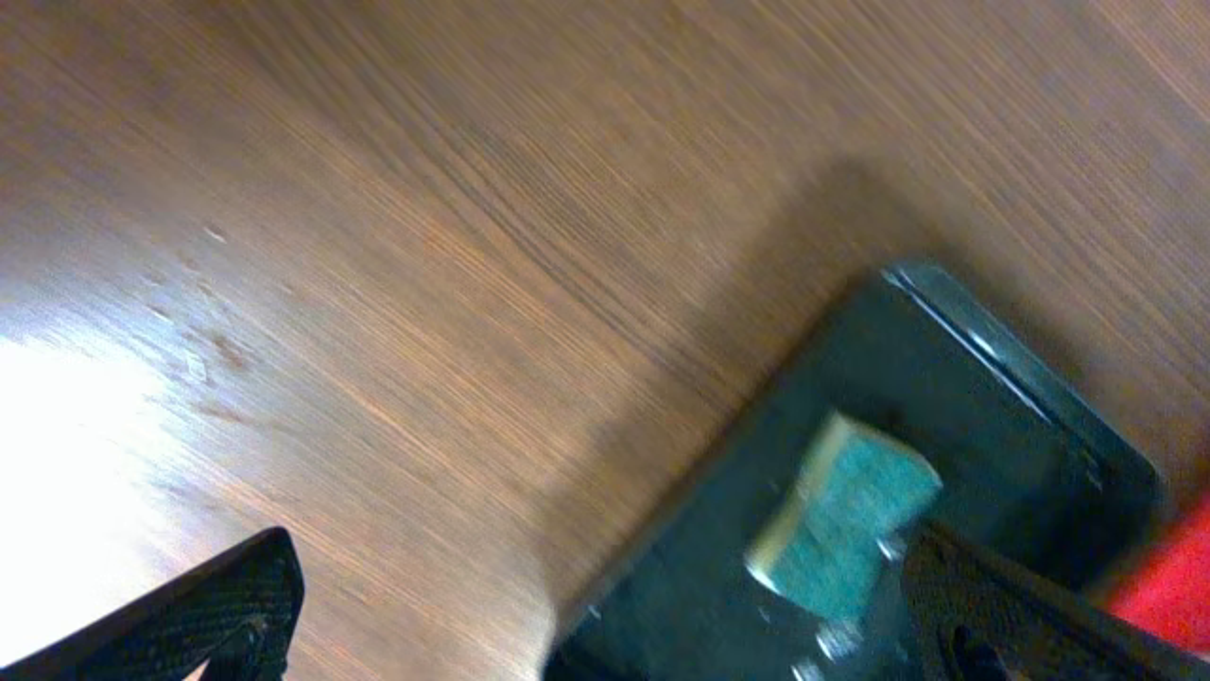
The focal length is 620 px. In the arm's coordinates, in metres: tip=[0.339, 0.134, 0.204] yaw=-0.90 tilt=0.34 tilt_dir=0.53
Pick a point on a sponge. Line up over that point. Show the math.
Sponge: pixel (851, 515)
Where the gripper would land: (585, 356)
Gap right in the image ~ 0.130 m
Gap up in the image ~ -0.075 m
Image right, in the arm's axes = (cos(yaw), sin(yaw)) = (cos(-0.90), sin(-0.90)) = (0.622, -0.783)
Image up, in the arm's axes = (-sin(yaw), cos(yaw)) = (0.783, 0.622)
Move = gap right * image right + gap up * image up = 0.130 * (0.622, -0.783) + (-0.075) * (0.783, 0.622) = (0.022, -0.148) m
New position = tip + move = (0.339, 0.134) + (0.022, -0.148) = (0.361, -0.014) m
Distance to move = sqrt(0.022**2 + (-0.148)**2) = 0.150 m
Lined up to begin with (within 0.02 m)? 0.150 >= 0.02, so no
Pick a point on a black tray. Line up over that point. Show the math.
Black tray: pixel (1021, 417)
Where the gripper would land: (585, 356)
Gap right in the image ~ 0.228 m
Gap up in the image ~ -0.031 m
Image right, in the arm's axes = (cos(yaw), sin(yaw)) = (cos(-0.90), sin(-0.90)) = (0.622, -0.783)
Image up, in the arm's axes = (-sin(yaw), cos(yaw)) = (0.783, 0.622)
Move = gap right * image right + gap up * image up = 0.228 * (0.622, -0.783) + (-0.031) * (0.783, 0.622) = (0.118, -0.198) m
New position = tip + move = (0.339, 0.134) + (0.118, -0.198) = (0.457, -0.064) m
Distance to move = sqrt(0.118**2 + (-0.198)**2) = 0.230 m
Lined up to begin with (within 0.02 m)? 0.230 >= 0.02, so no
